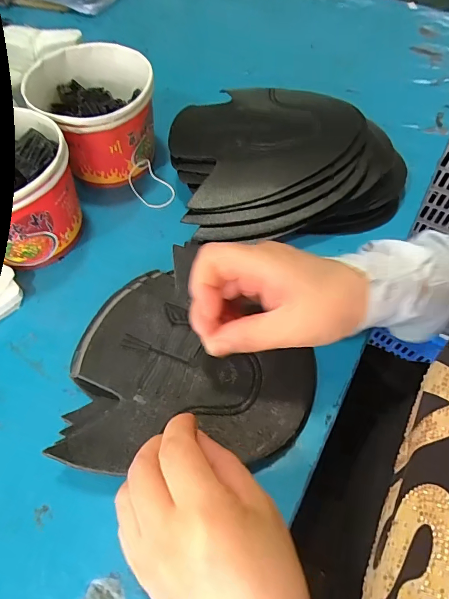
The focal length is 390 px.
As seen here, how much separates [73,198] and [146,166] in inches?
3.85

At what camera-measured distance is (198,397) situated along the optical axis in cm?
28.1

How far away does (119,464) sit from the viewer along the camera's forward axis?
0.251 meters

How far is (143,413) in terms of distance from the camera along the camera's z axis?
0.898 feet

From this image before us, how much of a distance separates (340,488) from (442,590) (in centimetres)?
20.0

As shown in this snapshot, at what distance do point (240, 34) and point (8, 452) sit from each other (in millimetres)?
636

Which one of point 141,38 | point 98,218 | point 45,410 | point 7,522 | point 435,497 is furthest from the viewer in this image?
point 141,38

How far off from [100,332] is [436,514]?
9.62 inches

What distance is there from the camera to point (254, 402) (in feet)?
0.927

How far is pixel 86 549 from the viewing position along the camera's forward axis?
0.817ft

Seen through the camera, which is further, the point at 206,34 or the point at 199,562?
the point at 206,34

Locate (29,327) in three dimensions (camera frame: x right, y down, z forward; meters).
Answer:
(-0.164, 0.024, 0.327)

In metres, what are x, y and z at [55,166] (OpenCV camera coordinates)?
(-0.132, -0.104, 0.304)

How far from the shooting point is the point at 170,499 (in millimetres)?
191

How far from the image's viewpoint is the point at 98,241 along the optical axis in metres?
0.382

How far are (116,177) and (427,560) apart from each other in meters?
0.388

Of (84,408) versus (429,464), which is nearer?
(429,464)

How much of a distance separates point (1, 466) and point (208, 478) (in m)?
0.170

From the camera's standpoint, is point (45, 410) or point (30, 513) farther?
point (45, 410)

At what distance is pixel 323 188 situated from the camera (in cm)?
35.1

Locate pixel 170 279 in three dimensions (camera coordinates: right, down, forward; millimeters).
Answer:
(-48, -18, 344)

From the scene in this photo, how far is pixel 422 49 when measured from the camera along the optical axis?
55.6cm

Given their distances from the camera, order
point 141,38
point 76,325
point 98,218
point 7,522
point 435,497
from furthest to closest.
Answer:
point 141,38 > point 98,218 > point 76,325 > point 7,522 > point 435,497
